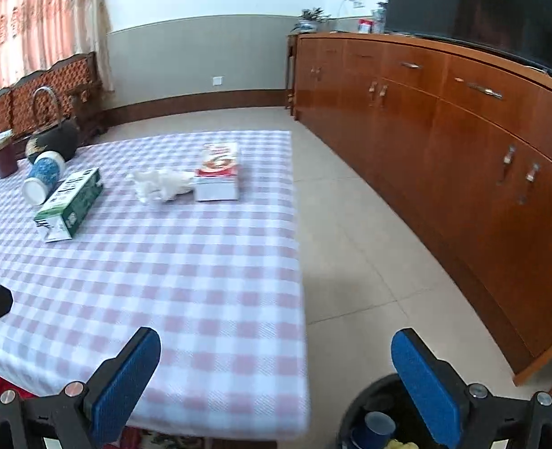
**what depth is pixel (268, 372) at
I need it in centimeters. Answer in JSON.**
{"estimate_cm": 16.4}

**Can you tell how far pixel (160, 237) is from the camera, in centimeters? Answer in JSON.**
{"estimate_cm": 27.6}

**closest to cam between pixel (391, 251) and pixel (132, 219)? Answer in JSON.**
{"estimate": "pixel (132, 219)"}

**Please tell me the depth of pixel (298, 163) as seen from the camera. I need it in centimeters. Answer in JSON.**
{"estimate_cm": 153.0}

**Taking depth into account, what's the distance between pixel (298, 163) and pixel (132, 219), in centimeters? Answer in JSON.**
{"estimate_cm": 130.8}

**In the actual world, pixel (160, 237) is how far from pixel (479, 249), in centimeters? Answer in JSON.**
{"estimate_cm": 87.8}

**From this vantage point, how far off is pixel (318, 296), in centimeters? Answer in JSON.**
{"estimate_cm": 78.4}

**Work out how far pixel (268, 372) is from pixel (318, 296). I need it in centimeters. Answer in JSON.**
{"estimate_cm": 64.4}

